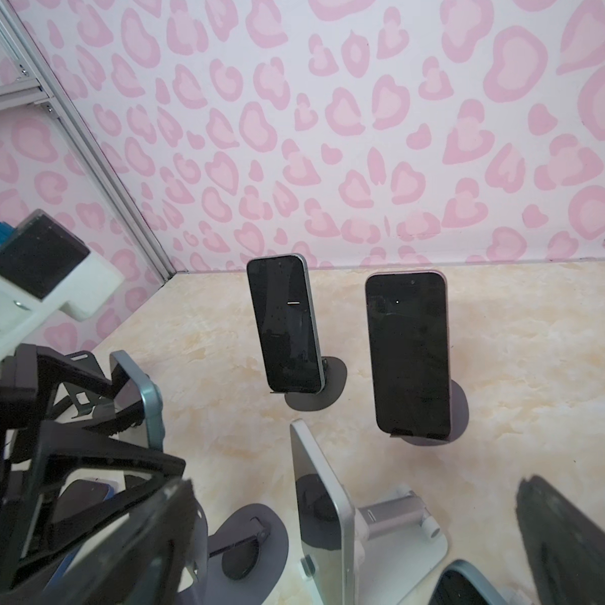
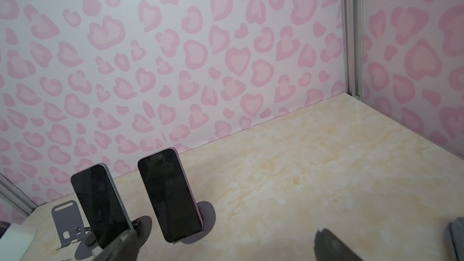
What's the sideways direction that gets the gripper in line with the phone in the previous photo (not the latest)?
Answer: right
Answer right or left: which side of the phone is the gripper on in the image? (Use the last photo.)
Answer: right
